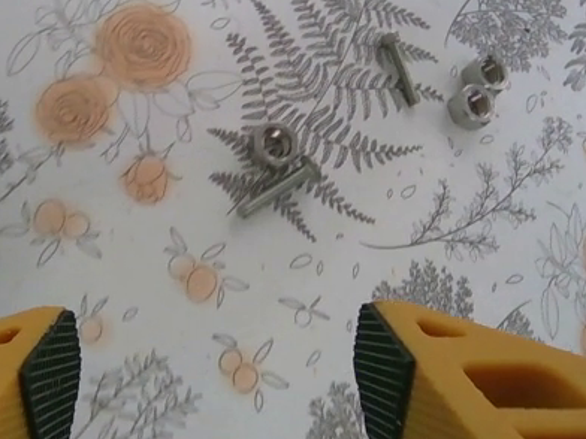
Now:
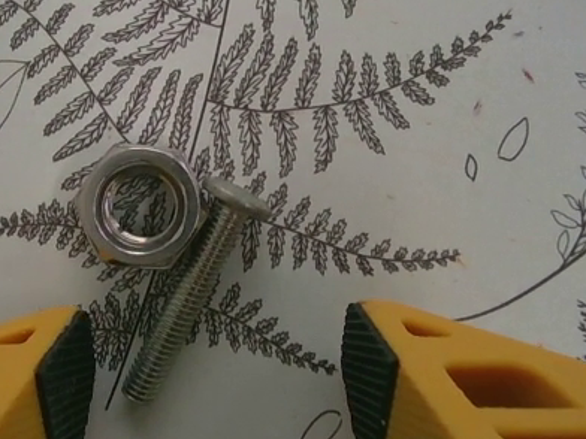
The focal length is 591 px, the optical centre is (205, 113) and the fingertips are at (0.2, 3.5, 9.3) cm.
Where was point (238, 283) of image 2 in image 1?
[292, 192]
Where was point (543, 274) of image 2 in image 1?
[402, 243]
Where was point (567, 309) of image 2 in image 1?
[407, 261]
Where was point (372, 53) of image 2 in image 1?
[368, 136]
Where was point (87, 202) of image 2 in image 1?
[257, 133]
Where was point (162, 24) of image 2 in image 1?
[297, 90]
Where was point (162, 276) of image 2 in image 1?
[265, 177]
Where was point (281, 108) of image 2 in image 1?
[329, 139]
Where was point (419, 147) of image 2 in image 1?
[373, 177]
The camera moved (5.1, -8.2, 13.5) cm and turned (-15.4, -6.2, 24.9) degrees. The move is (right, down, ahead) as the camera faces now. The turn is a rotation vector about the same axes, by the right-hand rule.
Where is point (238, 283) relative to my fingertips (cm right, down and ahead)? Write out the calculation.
Same point in image 1: (292, 192)
Lens distortion: small
With the camera's turn undone = (292, 192) rotated by (15.4, 6.2, -24.9) degrees = (350, -23)
Disparity in y = -23 − 283 = -306 px
Pixels from centre = -23 − 113 = -136 px
Depth = (focal length × move down − pixels from centre × move ahead) / disparity = (591 × (-8.2) − (-136) × 13.5) / (-306) = (-4846.2 − (-1836)) / (-306) = -3010.2 / (-306) = 9.8 cm
Right of the camera = (x − centre x) × depth / focal length = (238 − 205) × 9.8 / 591 = 0.5 cm
Down from the camera = (y − centre y) × depth / focal length = (283 − 113) × 9.8 / 591 = 2.8 cm
From the fingertips = (right, down, depth) − fingertips = (0.5, 2.8, 9.8) − (0.2, 3.5, 9.3) = (0.3, -0.7, 0.5) cm
Between the fingers? maybe
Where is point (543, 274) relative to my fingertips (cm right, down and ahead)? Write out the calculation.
Same point in image 1: (402, 243)
Lens distortion: small
With the camera's turn undone = (402, 243) rotated by (15.4, 6.2, -24.9) degrees = (478, -24)
Disparity in y = -24 − 274 = -298 px
Pixels from centre = -24 − 113 = -137 px
Depth = (focal length × move down − pixels from centre × move ahead) / disparity = (591 × (-8.2) − (-137) × 13.5) / (-298) = (-4846.2 − (-1849.5)) / (-298) = -2996.7 / (-298) = 10.1 cm
Right of the camera = (x − centre x) × depth / focal length = (543 − 205) × 10.1 / 591 = 5.8 cm
Down from the camera = (y − centre y) × depth / focal length = (274 − 113) × 10.1 / 591 = 2.8 cm
From the fingertips = (right, down, depth) − fingertips = (5.8, 2.8, 10.1) − (0.2, 3.5, 9.3) = (5.6, -0.7, 0.8) cm
Between the fingers? no
